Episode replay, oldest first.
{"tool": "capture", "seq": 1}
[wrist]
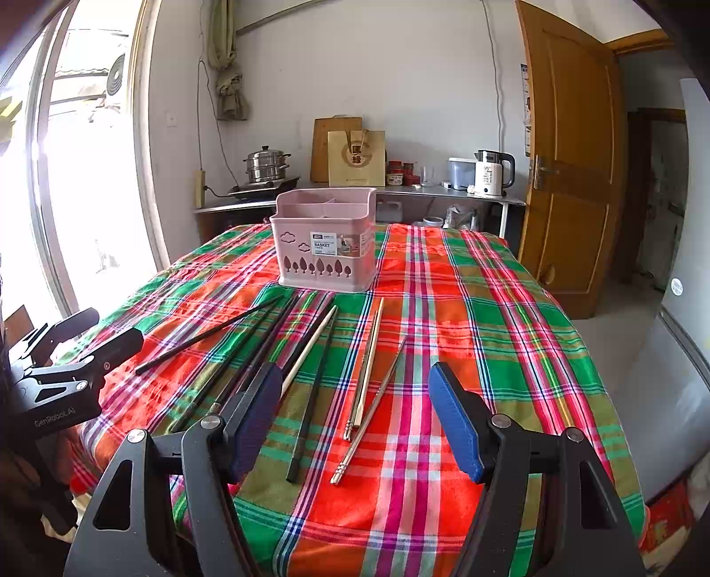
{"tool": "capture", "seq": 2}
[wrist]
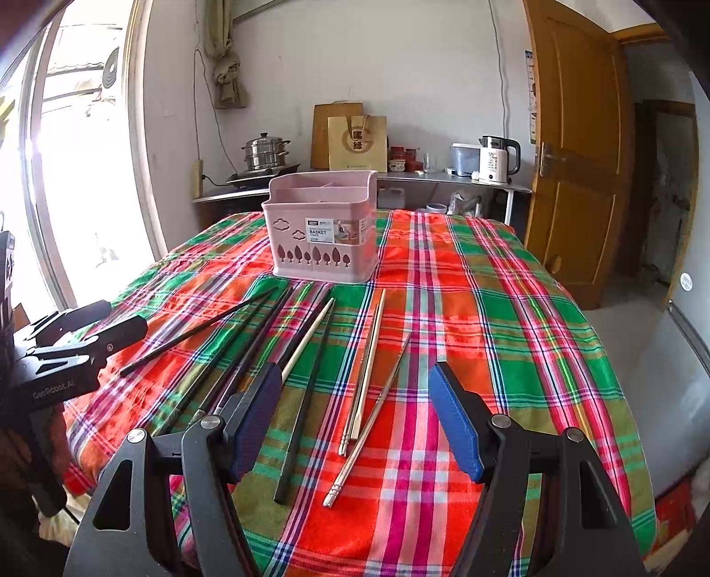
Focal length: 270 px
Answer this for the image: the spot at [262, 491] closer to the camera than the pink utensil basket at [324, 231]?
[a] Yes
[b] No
[a]
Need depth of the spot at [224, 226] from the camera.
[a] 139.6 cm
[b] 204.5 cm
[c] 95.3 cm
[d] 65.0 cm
[d]
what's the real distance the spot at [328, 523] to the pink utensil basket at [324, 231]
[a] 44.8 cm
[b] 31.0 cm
[b]
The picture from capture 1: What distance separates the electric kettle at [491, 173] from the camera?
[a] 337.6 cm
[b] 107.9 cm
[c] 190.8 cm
[b]
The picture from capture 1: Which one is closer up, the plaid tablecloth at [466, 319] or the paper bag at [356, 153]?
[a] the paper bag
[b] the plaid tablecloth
[b]
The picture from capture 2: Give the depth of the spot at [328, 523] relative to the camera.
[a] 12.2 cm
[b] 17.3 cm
[a]
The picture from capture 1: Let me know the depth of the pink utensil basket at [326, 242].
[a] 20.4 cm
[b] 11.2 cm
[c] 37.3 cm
[c]
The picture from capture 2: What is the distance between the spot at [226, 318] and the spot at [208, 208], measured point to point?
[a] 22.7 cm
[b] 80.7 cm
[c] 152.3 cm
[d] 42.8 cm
[c]
